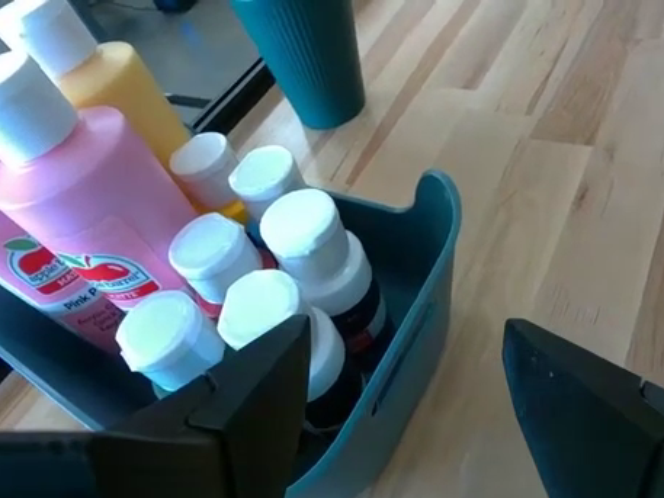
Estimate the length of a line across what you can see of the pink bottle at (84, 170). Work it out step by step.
Real size: about 4.7 cm
Opposite edges: (32, 234), (125, 122)
Apparent size = sqrt((125 - 32)^2 + (234 - 122)^2) = 146 px
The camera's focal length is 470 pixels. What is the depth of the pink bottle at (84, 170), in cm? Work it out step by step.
Depth = focal length * real size / apparent size = 470 * 4.7 / 146 = 15.1 cm
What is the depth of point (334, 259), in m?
0.164
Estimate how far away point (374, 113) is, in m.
0.360
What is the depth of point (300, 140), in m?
0.365
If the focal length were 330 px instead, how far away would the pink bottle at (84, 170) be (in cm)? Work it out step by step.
Depth = focal length * real size / apparent size = 330 * 4.7 / 146 = 10.6 cm
